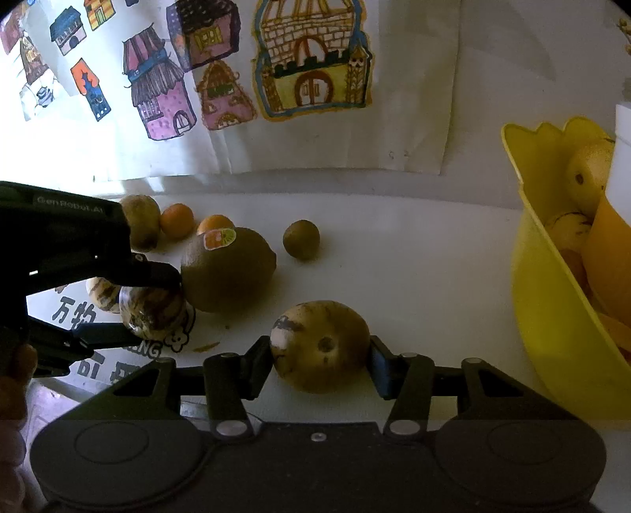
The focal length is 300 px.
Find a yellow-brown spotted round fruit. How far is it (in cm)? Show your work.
Pixel: (320, 341)
Edges: (271, 347), (368, 347)
Apparent span = 368 - 271 = 97 px
Physical span ~ 4.2 cm
Depth = focal length * physical span / apparent span = 300 * 4.2 / 97 = 13.0 cm
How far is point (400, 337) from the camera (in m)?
0.172
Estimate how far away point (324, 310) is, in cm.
12.5
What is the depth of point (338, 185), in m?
0.249
